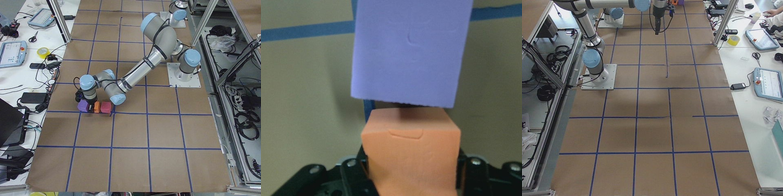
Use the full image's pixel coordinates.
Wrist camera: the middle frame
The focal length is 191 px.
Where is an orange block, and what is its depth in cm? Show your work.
Pixel: (410, 151)
Edge pixels: (365, 151), (458, 151)
Apparent size = 458 − 365 = 93 px
Physical size ≈ 5.6 cm
Depth = focal length × physical size ÷ apparent size = 191 × 5.6 ÷ 93 = 11.5 cm
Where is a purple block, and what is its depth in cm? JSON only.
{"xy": [409, 51], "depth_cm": 10.0}
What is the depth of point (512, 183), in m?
0.090
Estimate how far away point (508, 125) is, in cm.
17.0
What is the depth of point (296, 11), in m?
0.159
